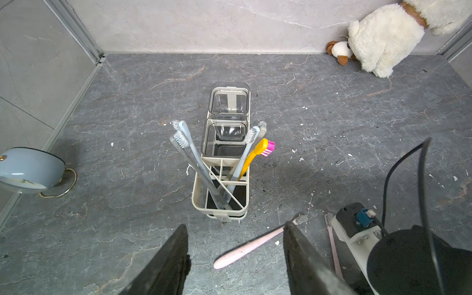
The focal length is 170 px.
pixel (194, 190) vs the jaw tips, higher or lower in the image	higher
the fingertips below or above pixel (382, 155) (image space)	below
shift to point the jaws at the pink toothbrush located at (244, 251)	16 mm to the right, 204 mm down
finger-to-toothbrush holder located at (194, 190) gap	151 mm
